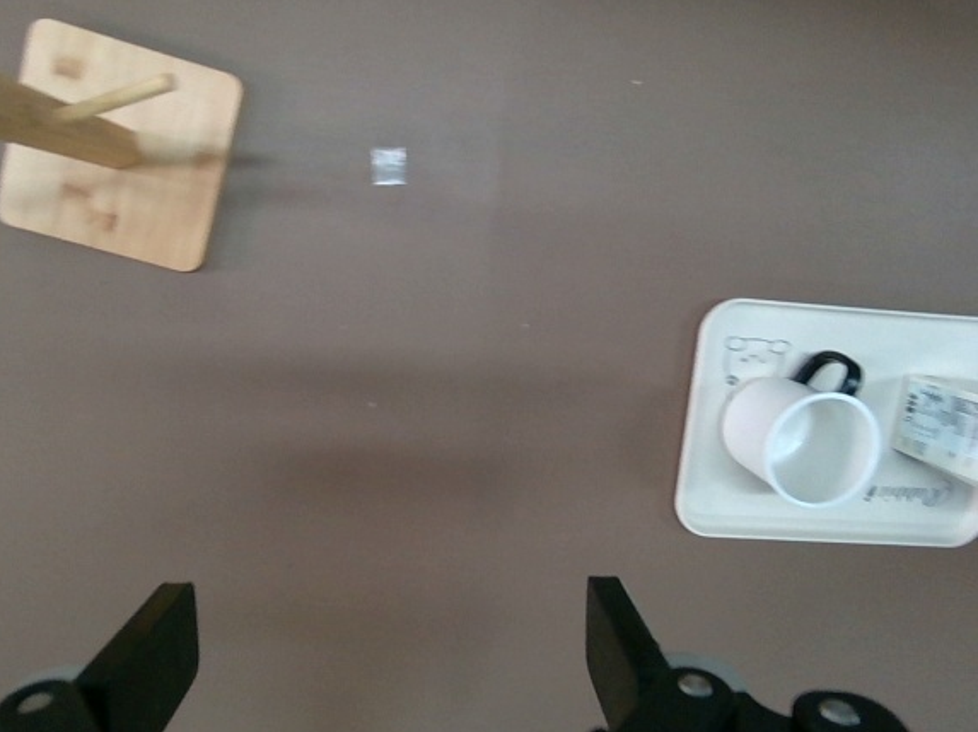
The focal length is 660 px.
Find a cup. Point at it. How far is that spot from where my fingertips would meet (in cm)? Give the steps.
Where the fingertips would meet: at (395, 595), depth ≈ 16.4 cm
Cup: at (813, 441), depth ≈ 60.5 cm
Forward = object depth - fingertip depth = 60.5 - 16.4 = 44.1 cm
Right of the fingertips ≈ 35.7 cm
Down from the fingertips ≈ 2.6 cm
Distance = sqrt(forward^2 + right^2 + down^2) = sqrt(44.1^2 + 35.7^2 + 2.6^2) = 56.8 cm
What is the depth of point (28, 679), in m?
0.59
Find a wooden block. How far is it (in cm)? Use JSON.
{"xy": [149, 210], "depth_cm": 52.7}
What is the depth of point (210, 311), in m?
0.55
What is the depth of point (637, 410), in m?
0.59
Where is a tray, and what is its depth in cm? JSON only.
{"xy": [915, 504], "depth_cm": 62.4}
